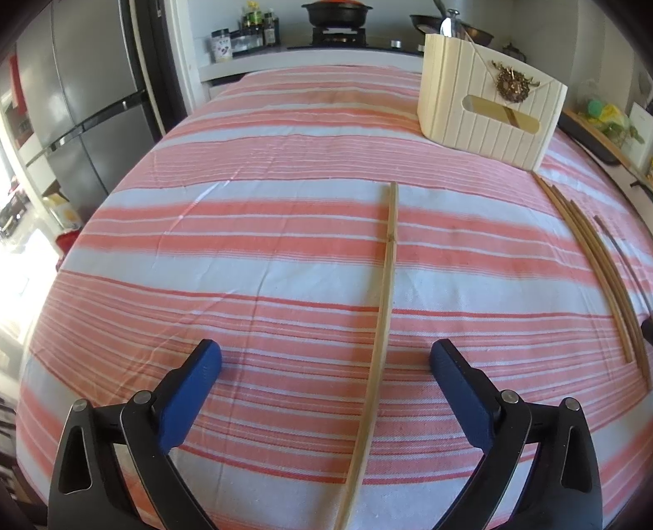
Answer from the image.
Query: How far back from the lens is the point at column 203, row 430?
[A] 3.4 in [B] 5.8 in [C] 1.9 in
Result: [A] 3.4 in
Query: Is it the case that the point at column 157, row 221 is closer to the camera than the point at column 235, row 447?
[A] No [B] Yes
Result: [A] No
Query: Determine whether the point at column 375, row 391 is located at a distance greater than 8 in from the camera.
[A] No [B] Yes
Result: [A] No
Query: i need the depth for the point at column 447, row 249
[A] 5.8 in [B] 8.8 in
Result: [A] 5.8 in
